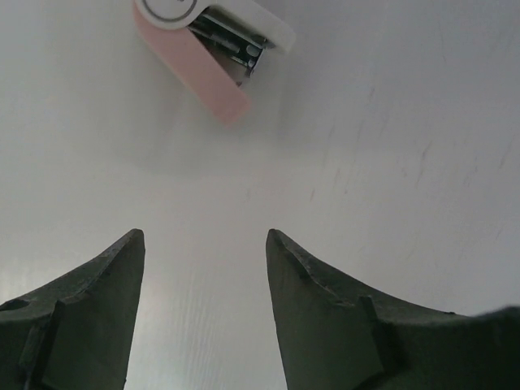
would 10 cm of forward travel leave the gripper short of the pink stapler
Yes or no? No.
